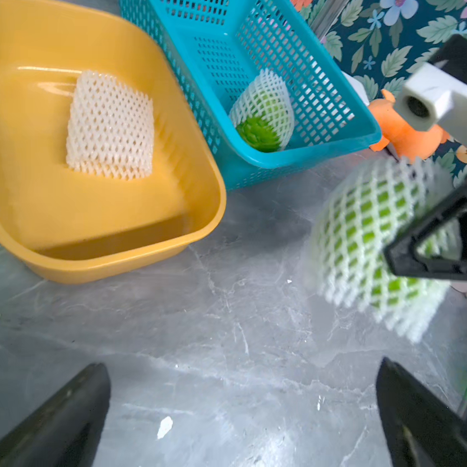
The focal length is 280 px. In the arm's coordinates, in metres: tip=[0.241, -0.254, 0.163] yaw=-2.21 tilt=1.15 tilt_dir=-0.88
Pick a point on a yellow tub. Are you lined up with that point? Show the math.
Yellow tub: pixel (87, 227)
Spot straight below the gripper: (150, 407)
Error right in the picture ≈ -0.079 m
Error up in the picture ≈ 0.120 m
Picture right, in the arm's axes = (cos(yaw), sin(yaw)) = (cos(-2.21), sin(-2.21)) = (-0.597, -0.803)
Picture up, in the arm's axes = (-sin(yaw), cos(yaw)) = (0.803, -0.597)
Move = error right · picture right + error up · picture up = -0.079 · (-0.597, -0.803) + 0.120 · (0.803, -0.597) = (0.144, -0.008) m
Target = tip + move = (0.241, -0.254) + (0.144, -0.008) = (0.385, -0.262) m
Length of the move = √(0.144² + (-0.008)²) = 0.144 m
Lined up (within 0.02 m)? 0.144 ≥ 0.02, so no
